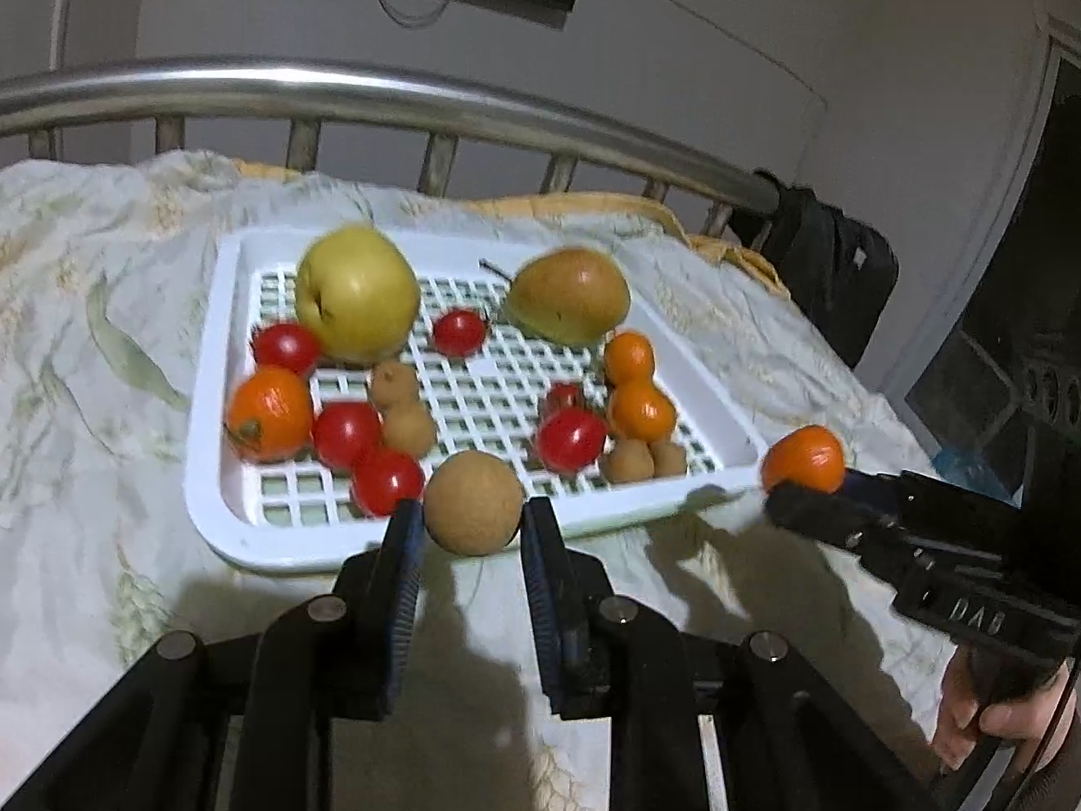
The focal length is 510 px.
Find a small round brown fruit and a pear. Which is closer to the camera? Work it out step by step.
Small round brown fruit: at (474, 504), depth ≈ 11.4 cm
Pear: at (568, 295), depth ≈ 31.2 cm
Depths: 11.4 < 31.2
Closer to the camera: small round brown fruit
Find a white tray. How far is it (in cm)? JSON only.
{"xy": [216, 393], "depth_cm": 19.8}
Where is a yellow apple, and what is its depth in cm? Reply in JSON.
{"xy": [359, 295], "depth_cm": 23.5}
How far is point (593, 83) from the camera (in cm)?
141.9
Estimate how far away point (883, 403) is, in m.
0.450
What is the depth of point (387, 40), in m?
1.191
